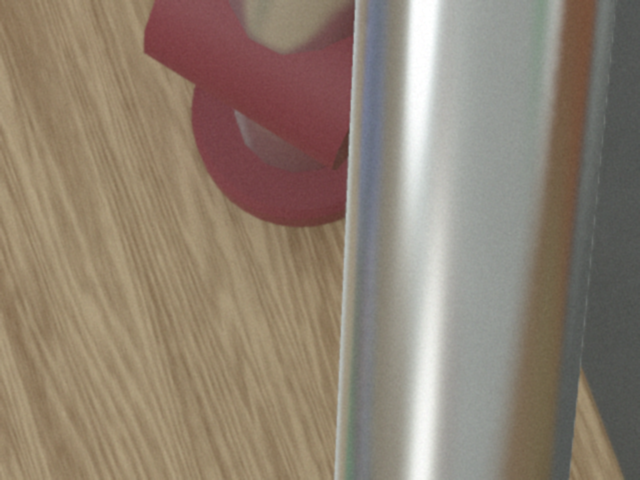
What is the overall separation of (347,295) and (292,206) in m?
0.37

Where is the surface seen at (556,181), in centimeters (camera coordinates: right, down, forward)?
(5.7, -1.4, 37.2)

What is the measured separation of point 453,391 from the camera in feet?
1.26

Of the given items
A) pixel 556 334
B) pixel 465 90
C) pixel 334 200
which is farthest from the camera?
pixel 334 200

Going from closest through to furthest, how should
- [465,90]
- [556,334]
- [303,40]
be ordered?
[465,90] < [556,334] < [303,40]

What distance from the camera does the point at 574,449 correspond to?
789 millimetres

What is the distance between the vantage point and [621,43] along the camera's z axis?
1.56 meters

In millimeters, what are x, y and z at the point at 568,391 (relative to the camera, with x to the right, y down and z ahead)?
(64, 39, 400)

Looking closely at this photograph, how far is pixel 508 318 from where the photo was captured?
37.9 centimetres

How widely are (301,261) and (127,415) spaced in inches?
4.70

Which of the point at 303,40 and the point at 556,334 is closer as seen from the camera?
the point at 556,334

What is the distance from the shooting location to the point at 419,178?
14.64 inches

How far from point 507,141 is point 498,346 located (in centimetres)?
5.2

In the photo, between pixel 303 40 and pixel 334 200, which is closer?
pixel 303 40

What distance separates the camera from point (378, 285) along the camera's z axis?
388 millimetres

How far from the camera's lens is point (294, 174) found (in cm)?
77.6

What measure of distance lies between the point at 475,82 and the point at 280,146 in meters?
0.36

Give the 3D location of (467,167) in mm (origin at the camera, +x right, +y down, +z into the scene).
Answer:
(35, -17, 366)

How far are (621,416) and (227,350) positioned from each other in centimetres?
79.6

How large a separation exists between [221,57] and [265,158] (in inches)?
6.31

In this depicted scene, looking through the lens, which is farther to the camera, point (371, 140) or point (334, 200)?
point (334, 200)

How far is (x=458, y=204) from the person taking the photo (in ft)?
1.21

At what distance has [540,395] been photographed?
0.39m
